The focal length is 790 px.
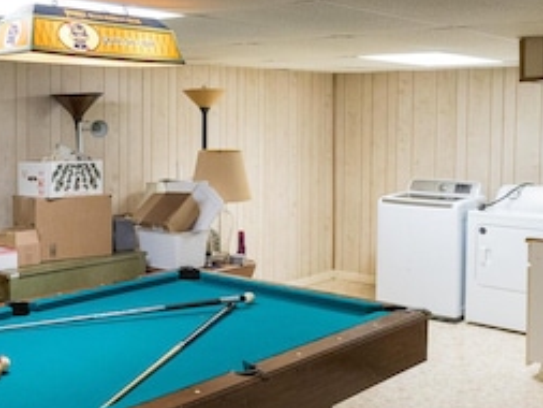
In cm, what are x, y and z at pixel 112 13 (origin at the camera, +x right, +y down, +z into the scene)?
(-51, -62, 250)

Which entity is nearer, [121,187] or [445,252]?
[121,187]

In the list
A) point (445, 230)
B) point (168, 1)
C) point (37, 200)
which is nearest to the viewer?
point (168, 1)

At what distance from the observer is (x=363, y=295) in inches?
269

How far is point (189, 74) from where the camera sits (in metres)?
5.70

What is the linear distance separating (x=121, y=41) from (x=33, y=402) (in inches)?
43.3

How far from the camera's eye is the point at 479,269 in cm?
614

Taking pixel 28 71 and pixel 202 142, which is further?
pixel 202 142

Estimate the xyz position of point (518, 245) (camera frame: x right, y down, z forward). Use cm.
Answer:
(165, 27, 596)

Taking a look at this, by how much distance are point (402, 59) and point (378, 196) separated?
6.50 feet

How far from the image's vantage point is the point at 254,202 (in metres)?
6.46

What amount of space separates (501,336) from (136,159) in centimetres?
279

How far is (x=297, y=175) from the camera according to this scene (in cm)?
697

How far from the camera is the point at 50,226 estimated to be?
14.0 ft

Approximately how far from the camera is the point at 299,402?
2483 millimetres

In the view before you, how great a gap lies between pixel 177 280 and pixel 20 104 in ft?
5.01

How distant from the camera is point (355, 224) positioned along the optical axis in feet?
24.3

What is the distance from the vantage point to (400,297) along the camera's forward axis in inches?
257

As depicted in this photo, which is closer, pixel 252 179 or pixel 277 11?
pixel 277 11

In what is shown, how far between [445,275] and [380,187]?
1205 mm

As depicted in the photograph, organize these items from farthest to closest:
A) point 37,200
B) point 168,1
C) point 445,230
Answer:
1. point 445,230
2. point 37,200
3. point 168,1

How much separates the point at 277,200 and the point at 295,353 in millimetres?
4210

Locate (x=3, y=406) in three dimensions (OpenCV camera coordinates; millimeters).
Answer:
(-694, 530, 2009)
